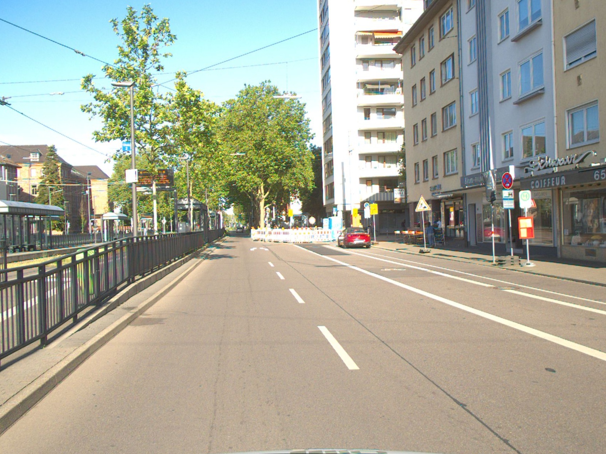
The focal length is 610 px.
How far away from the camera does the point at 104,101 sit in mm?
18134

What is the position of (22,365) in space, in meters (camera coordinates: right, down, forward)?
(-2.97, 1.40, 6.49)

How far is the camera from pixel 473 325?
9.68 m

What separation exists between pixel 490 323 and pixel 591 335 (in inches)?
64.2

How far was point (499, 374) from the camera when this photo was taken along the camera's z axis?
639 centimetres

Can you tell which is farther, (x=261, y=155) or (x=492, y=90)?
(x=261, y=155)

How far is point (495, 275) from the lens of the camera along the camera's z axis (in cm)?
1927

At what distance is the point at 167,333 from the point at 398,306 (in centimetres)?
496

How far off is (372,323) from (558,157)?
58.5 ft

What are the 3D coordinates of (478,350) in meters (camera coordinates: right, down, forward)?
(2.22, 1.48, 7.71)

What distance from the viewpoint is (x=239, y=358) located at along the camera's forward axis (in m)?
7.30

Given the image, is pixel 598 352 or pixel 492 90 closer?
pixel 598 352

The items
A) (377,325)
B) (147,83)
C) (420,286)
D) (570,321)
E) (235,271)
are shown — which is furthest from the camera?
(235,271)

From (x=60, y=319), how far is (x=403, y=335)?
4.74m

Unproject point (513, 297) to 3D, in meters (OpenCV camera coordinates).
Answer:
(4.63, 1.49, 13.42)

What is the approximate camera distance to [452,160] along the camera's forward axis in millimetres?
37882

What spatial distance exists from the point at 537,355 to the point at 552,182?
1634 cm

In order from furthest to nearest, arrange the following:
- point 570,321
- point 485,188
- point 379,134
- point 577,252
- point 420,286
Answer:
1. point 379,134
2. point 485,188
3. point 577,252
4. point 420,286
5. point 570,321

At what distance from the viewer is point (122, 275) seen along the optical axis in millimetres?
12388

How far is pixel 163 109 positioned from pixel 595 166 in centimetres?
1488

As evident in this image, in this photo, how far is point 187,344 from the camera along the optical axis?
8.18 metres

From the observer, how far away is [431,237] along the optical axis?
3796cm

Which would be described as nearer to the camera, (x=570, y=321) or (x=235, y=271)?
(x=570, y=321)
